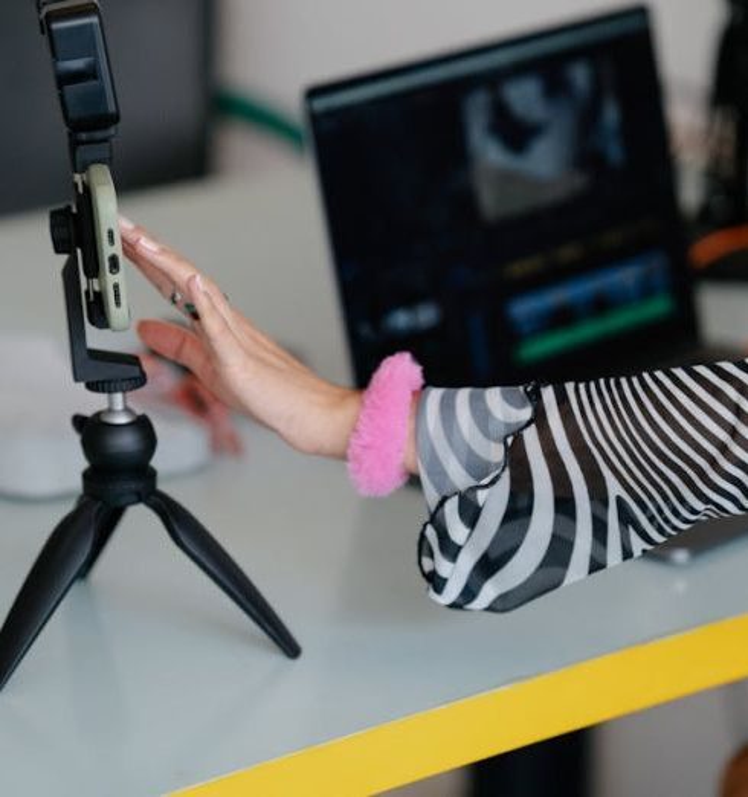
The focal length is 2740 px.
Question: Can you tell how far the smartphone is from the camera?
(A) 1.4 feet (B) 2.7 feet (C) 5.1 feet
Answer: (C) 5.1 feet

Question: What's the camera depth reading for the tripod leg seen at <220, 568>?
(A) 3.9 feet (B) 5.5 feet (C) 7.7 feet
Answer: (B) 5.5 feet

Question: Would the black electronic device seen at <507, 209> make it through a 0.64 feet-wide passage?
(A) No (B) Yes
Answer: (A) No

Question: Guess the length of the pink fuzzy scrunchie.
(A) 0.3 feet (B) 1.2 feet (C) 2.6 feet (D) 0.6 feet
Answer: (A) 0.3 feet

Question: Depth reading at the pink fuzzy scrunchie?
(A) 8.2 feet (B) 5.5 feet
Answer: (B) 5.5 feet

